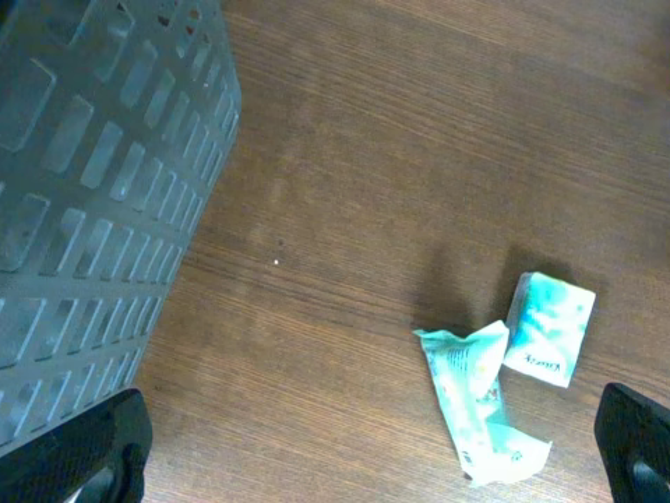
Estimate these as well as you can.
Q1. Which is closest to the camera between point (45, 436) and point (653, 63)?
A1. point (45, 436)

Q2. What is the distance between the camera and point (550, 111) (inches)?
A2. 15.0

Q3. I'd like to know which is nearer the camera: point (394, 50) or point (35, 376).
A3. point (35, 376)

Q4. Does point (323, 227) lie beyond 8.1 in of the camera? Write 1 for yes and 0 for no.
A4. 1

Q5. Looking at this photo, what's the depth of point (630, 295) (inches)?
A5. 14.0

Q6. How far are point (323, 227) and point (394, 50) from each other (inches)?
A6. 6.6

